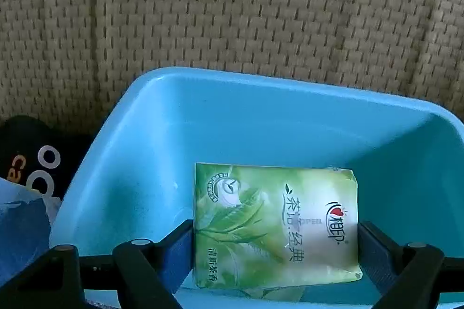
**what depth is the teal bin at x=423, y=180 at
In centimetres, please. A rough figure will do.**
28cm.

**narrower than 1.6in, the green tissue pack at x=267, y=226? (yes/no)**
No.

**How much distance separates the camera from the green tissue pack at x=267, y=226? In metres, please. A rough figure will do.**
0.13m.

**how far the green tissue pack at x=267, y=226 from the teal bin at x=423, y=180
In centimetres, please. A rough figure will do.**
20cm.

